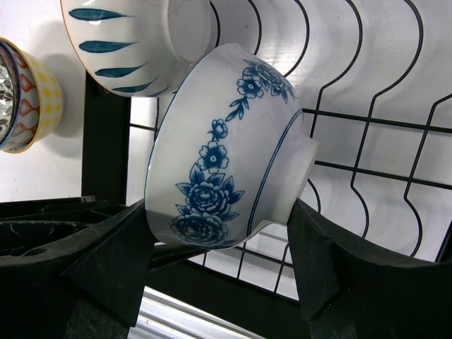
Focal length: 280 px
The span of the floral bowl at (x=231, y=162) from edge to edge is 6.6 centimeters.
